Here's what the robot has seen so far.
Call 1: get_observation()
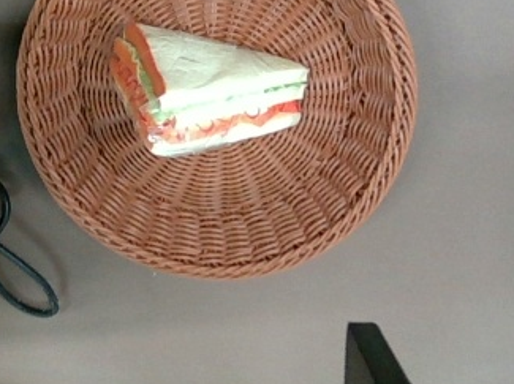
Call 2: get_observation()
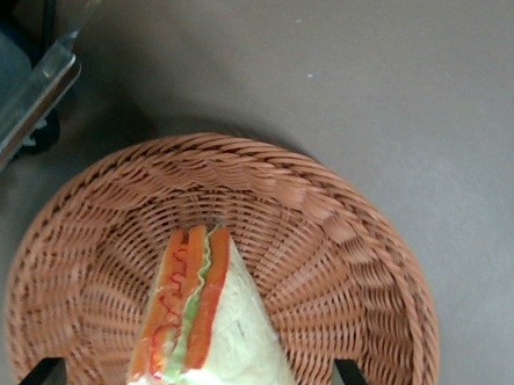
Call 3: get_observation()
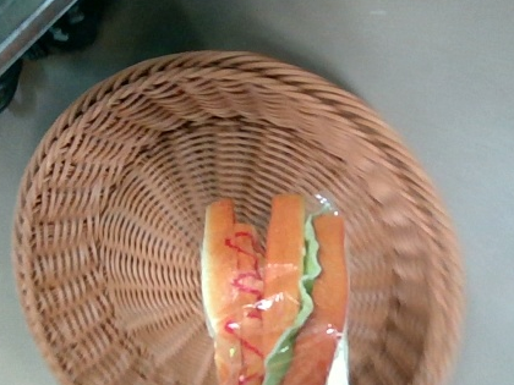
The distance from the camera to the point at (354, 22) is thirty centimetres.
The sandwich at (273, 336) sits thirteen centimetres from the camera.
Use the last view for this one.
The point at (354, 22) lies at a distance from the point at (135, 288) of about twenty-four centimetres.
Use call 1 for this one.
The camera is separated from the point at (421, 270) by fifty-eight centimetres.
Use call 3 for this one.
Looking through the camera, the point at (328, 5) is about thirty centimetres away.
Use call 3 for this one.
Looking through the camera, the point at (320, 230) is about sixteen centimetres away.
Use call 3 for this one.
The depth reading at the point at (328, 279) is fourteen centimetres.
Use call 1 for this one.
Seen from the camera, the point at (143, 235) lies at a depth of fifty-one centimetres.
